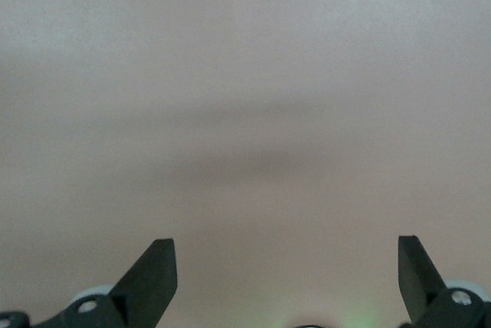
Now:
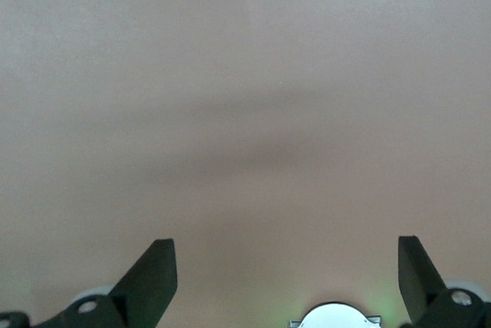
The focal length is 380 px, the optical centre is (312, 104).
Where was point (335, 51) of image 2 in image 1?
[321, 71]
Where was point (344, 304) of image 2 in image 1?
out of view
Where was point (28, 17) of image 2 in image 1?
[15, 25]
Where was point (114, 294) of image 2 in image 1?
on the gripper
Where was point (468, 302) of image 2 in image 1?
on the gripper
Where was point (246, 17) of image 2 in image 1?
[234, 34]
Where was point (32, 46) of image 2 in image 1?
[18, 54]
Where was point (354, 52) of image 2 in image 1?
[340, 73]
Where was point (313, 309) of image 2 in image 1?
out of view
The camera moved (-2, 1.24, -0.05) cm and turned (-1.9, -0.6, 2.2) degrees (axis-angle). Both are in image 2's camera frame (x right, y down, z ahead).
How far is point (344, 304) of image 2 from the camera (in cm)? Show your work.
Same point in image 1: out of view, so can't triangulate
Depth by eye: about 74.8 cm
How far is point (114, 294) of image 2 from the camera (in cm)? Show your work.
Same point in image 1: it moves with the camera, so can't triangulate
Depth by eye: about 11.5 cm
